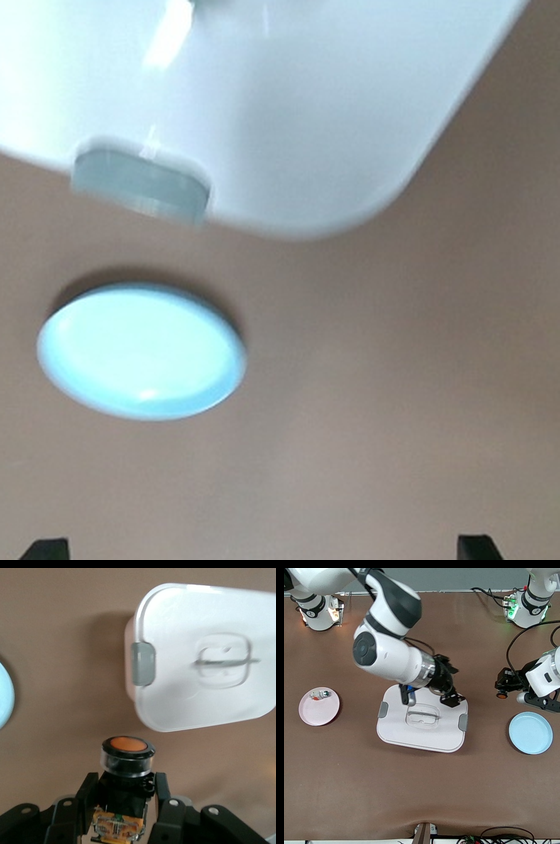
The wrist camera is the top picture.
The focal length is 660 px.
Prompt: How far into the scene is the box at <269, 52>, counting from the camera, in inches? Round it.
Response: 11 in

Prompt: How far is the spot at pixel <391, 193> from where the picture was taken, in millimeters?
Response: 336 mm

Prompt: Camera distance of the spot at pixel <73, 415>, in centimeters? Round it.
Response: 73 cm

